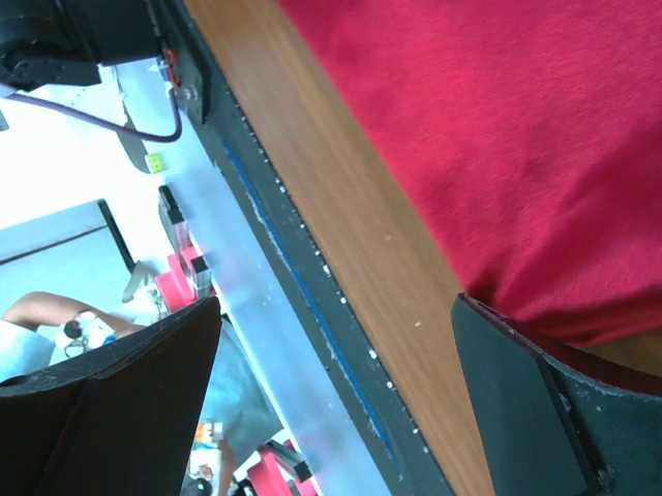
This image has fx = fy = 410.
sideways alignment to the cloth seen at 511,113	right 5 centimetres
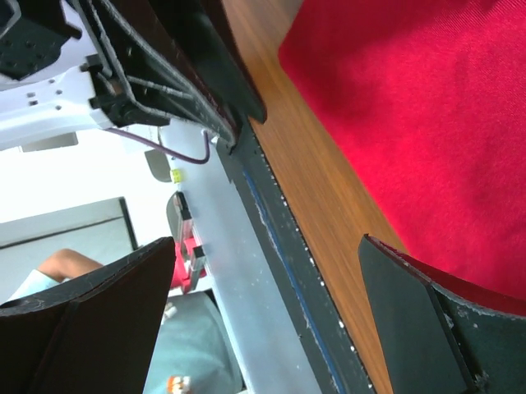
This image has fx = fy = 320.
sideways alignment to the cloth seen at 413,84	right 8 centimetres
